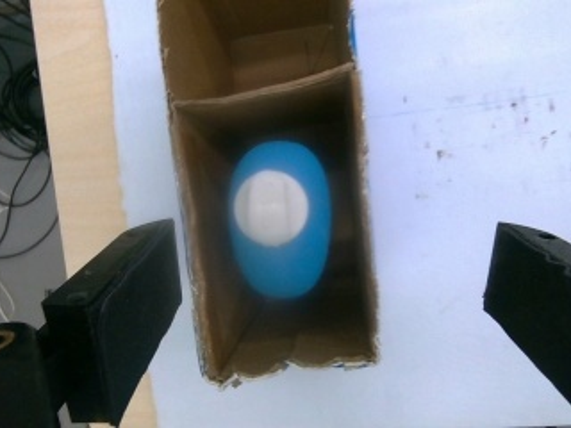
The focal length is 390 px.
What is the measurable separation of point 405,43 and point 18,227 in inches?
47.93

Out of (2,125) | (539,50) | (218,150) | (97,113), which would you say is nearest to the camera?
(218,150)

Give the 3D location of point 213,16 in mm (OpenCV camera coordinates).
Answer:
(-56, -153, 300)

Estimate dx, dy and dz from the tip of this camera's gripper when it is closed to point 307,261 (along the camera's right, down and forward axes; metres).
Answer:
(-0.001, 0.015, 0.076)

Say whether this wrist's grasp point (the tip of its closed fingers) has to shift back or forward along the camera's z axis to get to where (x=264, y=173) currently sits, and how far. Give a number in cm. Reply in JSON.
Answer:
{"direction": "forward", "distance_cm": 6.1}

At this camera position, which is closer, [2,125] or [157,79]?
[157,79]

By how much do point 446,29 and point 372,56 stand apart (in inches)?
2.72

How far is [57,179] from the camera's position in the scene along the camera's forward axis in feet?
1.36

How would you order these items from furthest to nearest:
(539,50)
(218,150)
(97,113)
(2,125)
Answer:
1. (2,125)
2. (97,113)
3. (539,50)
4. (218,150)

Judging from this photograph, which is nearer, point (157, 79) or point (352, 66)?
point (352, 66)

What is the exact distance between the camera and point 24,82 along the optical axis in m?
1.08

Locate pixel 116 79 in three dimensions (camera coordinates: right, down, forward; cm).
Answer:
(-16.7, -13.4, 38.6)

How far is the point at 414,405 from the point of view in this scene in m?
0.36

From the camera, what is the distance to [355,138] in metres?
0.20

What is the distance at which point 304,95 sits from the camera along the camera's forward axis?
221mm

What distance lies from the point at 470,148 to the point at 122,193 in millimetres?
341

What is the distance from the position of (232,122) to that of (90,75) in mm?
236

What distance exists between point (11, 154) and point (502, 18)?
1273 mm

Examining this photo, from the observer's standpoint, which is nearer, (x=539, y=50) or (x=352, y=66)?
(x=352, y=66)

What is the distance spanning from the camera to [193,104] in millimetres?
204

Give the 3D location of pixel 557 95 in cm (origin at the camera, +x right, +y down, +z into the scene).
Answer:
(23.8, -10.4, 33.2)

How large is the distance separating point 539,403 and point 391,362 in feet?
0.46

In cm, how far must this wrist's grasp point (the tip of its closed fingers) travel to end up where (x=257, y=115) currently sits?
15.5

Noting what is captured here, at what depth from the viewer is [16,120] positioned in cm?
109.7

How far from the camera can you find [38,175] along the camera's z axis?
1131 millimetres

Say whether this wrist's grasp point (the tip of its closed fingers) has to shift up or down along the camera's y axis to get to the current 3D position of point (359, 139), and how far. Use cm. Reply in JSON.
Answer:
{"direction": "up", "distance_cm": 4.5}

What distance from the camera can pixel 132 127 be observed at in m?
0.39
